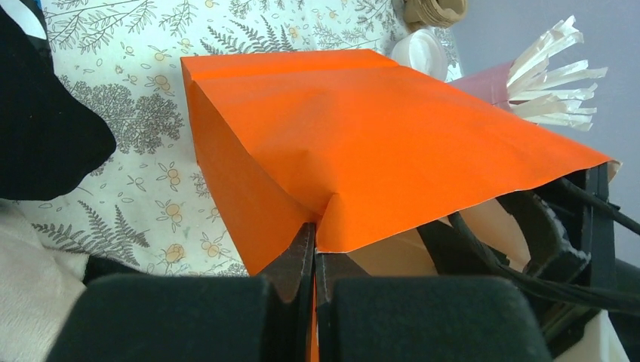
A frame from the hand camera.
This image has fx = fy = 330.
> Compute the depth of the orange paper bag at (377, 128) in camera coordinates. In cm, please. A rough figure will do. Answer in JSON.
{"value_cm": 18}
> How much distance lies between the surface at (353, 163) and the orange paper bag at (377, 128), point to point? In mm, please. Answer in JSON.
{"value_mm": 41}
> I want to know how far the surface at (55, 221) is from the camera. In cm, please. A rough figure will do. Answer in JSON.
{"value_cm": 27}
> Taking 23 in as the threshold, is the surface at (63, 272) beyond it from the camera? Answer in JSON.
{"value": false}
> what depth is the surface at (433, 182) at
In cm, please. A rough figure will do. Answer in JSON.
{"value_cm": 15}
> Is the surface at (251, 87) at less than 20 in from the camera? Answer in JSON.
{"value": true}
